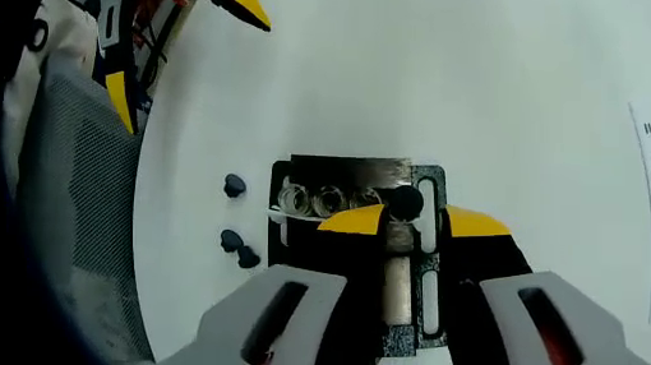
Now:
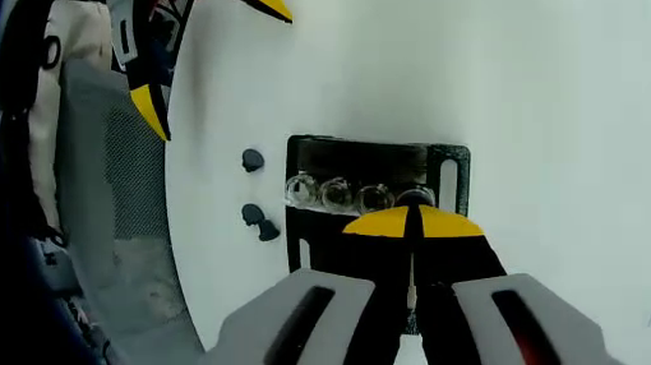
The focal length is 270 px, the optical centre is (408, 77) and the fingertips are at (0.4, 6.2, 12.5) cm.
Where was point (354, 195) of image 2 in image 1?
[348, 200]
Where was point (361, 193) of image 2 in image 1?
[353, 198]
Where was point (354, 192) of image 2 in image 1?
[347, 198]
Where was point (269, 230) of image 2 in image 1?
[249, 256]
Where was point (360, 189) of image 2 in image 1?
[352, 195]
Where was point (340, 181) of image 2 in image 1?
[332, 188]
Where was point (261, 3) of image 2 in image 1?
[243, 8]
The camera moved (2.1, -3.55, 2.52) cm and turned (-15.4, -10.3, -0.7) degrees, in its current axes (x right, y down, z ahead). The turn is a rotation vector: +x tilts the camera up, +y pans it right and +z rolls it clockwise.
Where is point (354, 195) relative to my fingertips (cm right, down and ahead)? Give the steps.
Same point in image 1: (348, 200)
Lens distortion: noticeable, but triangulation still works here
Corrected for the turn = (348, 200) rotated by (15.4, 10.3, 0.7) degrees = (399, 118)
Parallax in y = 118 - 195 = -77 px
Pixels from centre = 118 - 77 = 41 px
Depth = (focal length * move down - pixels from centre * move ahead) / parallax = (270 * (-3.55) - 41 * 2.52) / (-77) = (-958.5 - 103.32) / (-77) = -1061.82 / (-77) = 13.8 cm
Right of the camera: about -3.0 cm
Down from the camera: about 6.6 cm
From the fingertips = (right, down, depth) - fingertips = (-3.0, 6.6, 13.8) - (0.4, 6.2, 12.5) = (-3.4, 0.4, 1.3) cm
Between the fingers? maybe
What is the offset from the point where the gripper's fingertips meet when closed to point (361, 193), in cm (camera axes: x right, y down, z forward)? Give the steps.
Same point in image 1: (353, 198)
Lens distortion: small
Corrected for the turn = (353, 198) rotated by (15.4, 10.3, 0.7) degrees = (404, 117)
Parallax in y = 117 - 193 = -76 px
Pixels from centre = 117 - 77 = 40 px
Depth = (focal length * move down - pixels from centre * move ahead) / parallax = (270 * (-3.55) - 40 * 2.52) / (-76) = (-958.5 - 100.8) / (-76) = -1059.3 / (-76) = 13.9 cm
Right of the camera: about -2.6 cm
Down from the camera: about 6.4 cm
From the fingertips = (right, down, depth) - fingertips = (-2.6, 6.4, 13.9) - (0.4, 6.2, 12.5) = (-3.0, 0.2, 1.4) cm
Between the fingers? maybe
